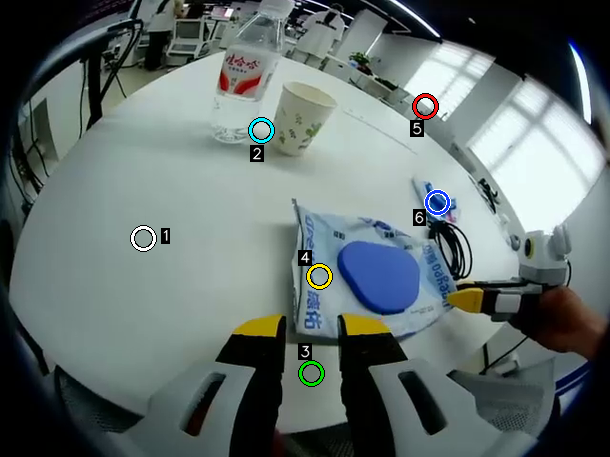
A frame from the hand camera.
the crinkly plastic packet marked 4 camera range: 160 millimetres
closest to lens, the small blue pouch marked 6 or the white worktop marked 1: The white worktop
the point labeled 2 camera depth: 254 millimetres
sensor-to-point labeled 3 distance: 119 millimetres
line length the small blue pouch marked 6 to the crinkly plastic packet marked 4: 330 millimetres
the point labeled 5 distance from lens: 2984 millimetres
